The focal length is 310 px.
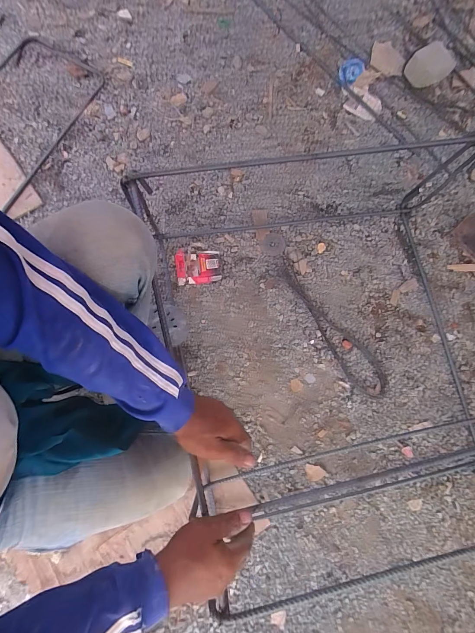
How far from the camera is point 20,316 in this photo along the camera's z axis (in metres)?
0.285

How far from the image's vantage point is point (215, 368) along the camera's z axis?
0.756 metres

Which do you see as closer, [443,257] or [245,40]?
[443,257]

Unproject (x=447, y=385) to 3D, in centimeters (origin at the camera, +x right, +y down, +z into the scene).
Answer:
(53.1, 17.3, 79.0)

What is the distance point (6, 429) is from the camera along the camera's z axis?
1.005 feet

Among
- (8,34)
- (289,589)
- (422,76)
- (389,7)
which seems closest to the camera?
(289,589)

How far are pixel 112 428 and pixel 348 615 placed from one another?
26.19 inches

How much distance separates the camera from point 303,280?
81.2cm

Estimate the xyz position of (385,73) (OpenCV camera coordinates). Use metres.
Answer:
(0.450, -0.739, 0.950)

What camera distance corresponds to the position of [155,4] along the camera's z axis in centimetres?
88.5

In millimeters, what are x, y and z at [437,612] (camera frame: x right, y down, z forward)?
(439, 651, 687)

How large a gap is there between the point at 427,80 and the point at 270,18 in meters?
0.510

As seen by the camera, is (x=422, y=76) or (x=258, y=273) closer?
(x=258, y=273)

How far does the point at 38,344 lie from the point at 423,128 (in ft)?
3.709

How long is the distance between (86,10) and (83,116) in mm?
298

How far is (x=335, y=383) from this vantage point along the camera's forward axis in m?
0.770

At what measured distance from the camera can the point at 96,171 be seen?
803 mm

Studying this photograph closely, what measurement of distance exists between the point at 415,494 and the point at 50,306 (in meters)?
0.853

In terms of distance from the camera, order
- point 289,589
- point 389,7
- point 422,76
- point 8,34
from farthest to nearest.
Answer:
point 389,7 > point 422,76 > point 8,34 > point 289,589

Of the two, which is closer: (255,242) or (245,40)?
(255,242)

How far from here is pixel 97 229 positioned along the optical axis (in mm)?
332

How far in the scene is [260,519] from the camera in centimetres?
67.4

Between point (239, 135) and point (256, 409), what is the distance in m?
0.741
